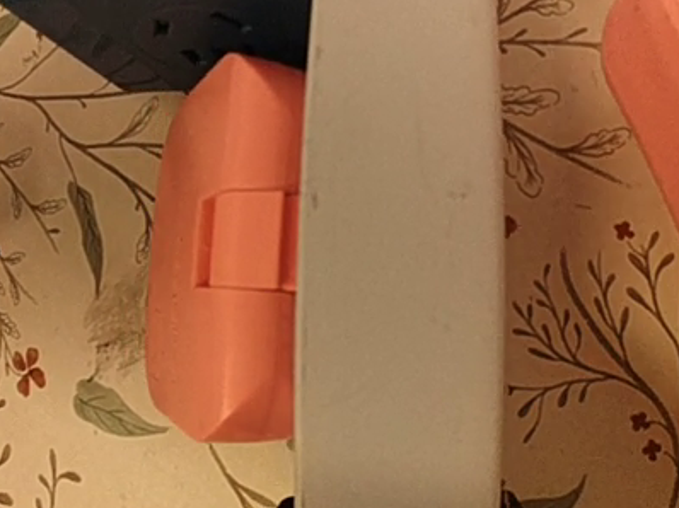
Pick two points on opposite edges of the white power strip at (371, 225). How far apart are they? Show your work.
Physical size ≈ 2.5 cm
Opposite edges: (301, 225), (502, 225)
Size in pixels = 502 − 301 = 201 px
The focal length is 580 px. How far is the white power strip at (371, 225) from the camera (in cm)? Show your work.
Distance = focal length × physical size / size in pixels = 580 × 2.5 / 201 = 7.2 cm
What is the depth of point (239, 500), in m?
0.121
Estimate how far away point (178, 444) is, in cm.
12.7
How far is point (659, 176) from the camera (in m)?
0.092
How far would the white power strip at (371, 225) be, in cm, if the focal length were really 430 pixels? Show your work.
Distance = focal length × physical size / size in pixels = 430 × 2.5 / 201 = 5.3 cm
